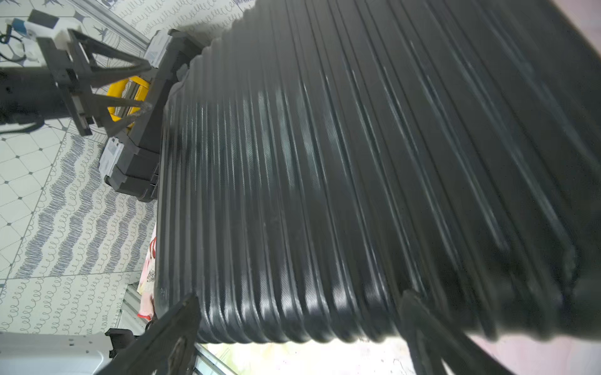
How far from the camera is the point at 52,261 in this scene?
55.5 cm

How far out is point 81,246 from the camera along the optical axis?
597 millimetres

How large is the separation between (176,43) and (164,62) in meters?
0.051

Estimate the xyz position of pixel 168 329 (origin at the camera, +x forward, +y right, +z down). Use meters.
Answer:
(0.073, -0.045, 0.047)

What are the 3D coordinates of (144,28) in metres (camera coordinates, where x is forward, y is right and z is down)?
(0.651, -0.474, -0.454)

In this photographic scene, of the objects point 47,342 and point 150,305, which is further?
point 150,305

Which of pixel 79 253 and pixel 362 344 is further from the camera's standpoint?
pixel 79 253

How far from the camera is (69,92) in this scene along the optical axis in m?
0.237

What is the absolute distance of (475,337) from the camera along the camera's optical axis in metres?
0.124

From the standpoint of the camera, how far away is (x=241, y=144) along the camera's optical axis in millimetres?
198

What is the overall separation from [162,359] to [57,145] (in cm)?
76.7

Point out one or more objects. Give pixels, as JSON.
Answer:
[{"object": "ribbed shell", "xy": [325, 162]}]

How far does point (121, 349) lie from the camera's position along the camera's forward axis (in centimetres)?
41.3

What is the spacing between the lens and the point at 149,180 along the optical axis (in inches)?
21.08

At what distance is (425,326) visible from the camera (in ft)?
0.254

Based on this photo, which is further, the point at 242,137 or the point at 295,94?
the point at 242,137

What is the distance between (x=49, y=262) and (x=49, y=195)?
0.165 meters

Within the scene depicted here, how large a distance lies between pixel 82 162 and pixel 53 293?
1.100 ft
